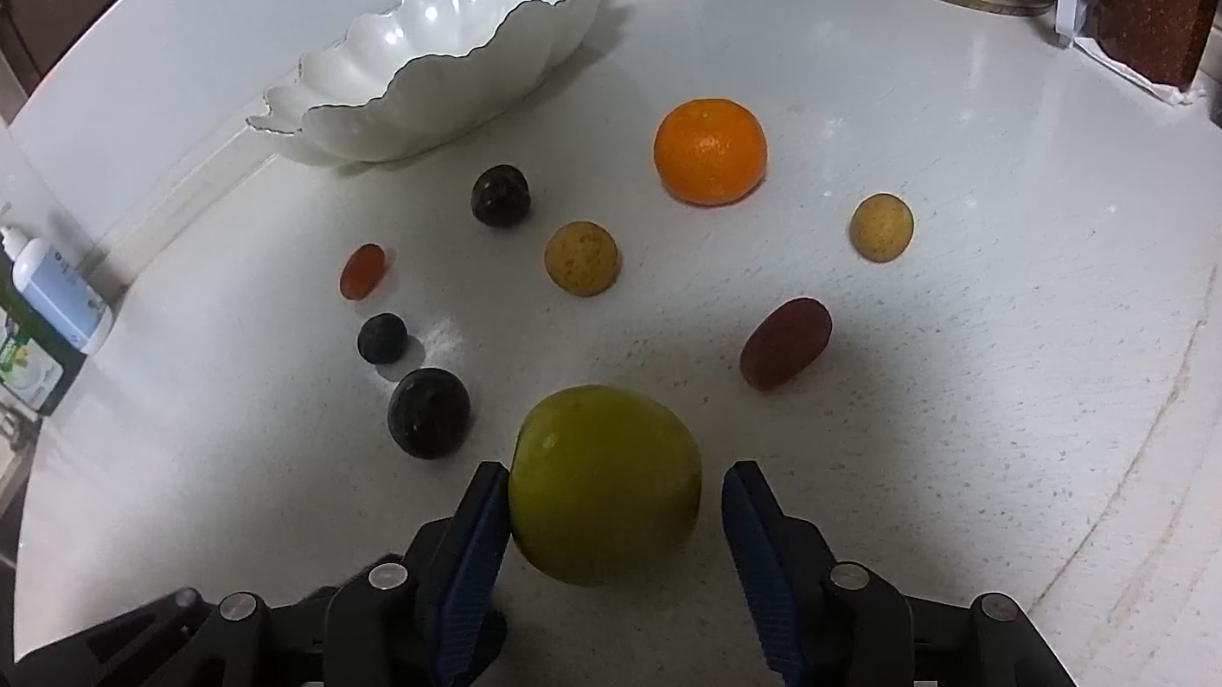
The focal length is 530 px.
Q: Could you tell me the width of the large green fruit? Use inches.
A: Approximately 1.6in.
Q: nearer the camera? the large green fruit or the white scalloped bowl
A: The large green fruit.
